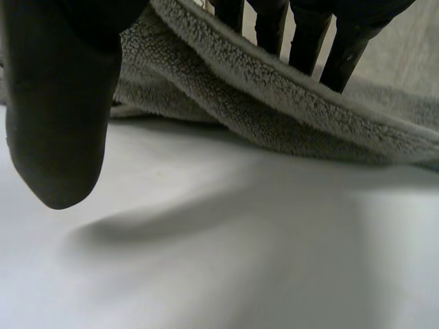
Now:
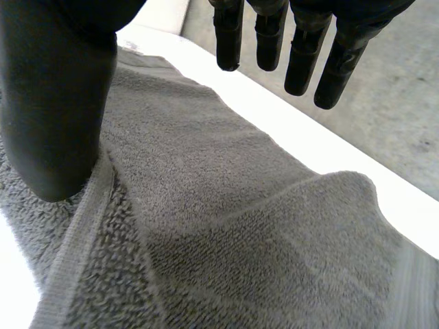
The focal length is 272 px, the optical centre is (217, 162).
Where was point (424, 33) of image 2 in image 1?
out of view
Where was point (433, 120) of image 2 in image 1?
out of view
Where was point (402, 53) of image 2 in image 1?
out of view
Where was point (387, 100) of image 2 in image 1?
out of view
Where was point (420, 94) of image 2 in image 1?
out of view
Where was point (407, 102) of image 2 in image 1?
out of view
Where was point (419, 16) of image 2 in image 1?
out of view
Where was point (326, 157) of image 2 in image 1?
out of view
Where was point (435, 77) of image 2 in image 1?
out of view
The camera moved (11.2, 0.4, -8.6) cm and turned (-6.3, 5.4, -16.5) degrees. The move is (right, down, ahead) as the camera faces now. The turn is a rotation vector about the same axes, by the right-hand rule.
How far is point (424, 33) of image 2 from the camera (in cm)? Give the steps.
Match in image 1: out of view, so can't triangulate
Depth by eye ≈ 47.6 cm
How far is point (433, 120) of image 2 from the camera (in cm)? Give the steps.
Match in image 1: out of view, so can't triangulate
Depth by eye ≈ 48.4 cm
